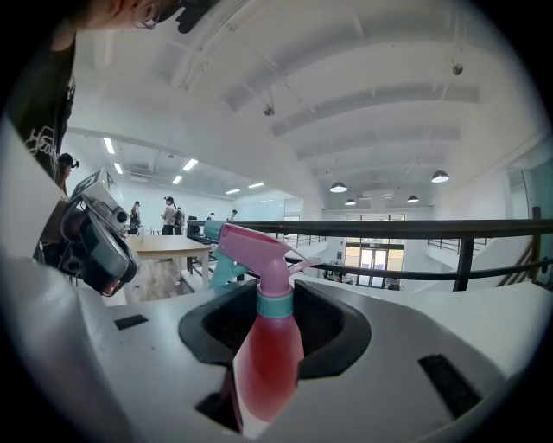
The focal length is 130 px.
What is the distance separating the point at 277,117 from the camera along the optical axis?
302.8 centimetres

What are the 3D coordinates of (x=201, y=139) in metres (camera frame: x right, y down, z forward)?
(-1.630, -1.728, 2.338)

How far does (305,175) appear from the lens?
552.9cm

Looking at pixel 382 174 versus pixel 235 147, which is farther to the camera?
pixel 382 174

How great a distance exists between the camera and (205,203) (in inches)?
253.37

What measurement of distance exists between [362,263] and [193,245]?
7829 mm

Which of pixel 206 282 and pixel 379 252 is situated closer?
pixel 206 282

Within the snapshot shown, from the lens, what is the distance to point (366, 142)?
3409 millimetres

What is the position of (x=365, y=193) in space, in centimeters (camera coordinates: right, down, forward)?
(426.5, -127.2, 557.7)

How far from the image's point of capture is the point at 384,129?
8.886 feet

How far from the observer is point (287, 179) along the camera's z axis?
4.716m

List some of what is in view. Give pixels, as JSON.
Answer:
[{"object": "bottle", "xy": [260, 363]}]

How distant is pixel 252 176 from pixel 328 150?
2.909 metres

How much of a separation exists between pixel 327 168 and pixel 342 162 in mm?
751

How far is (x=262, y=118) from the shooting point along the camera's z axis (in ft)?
10.003

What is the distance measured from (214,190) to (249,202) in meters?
1.981

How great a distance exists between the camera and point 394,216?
18.335 ft
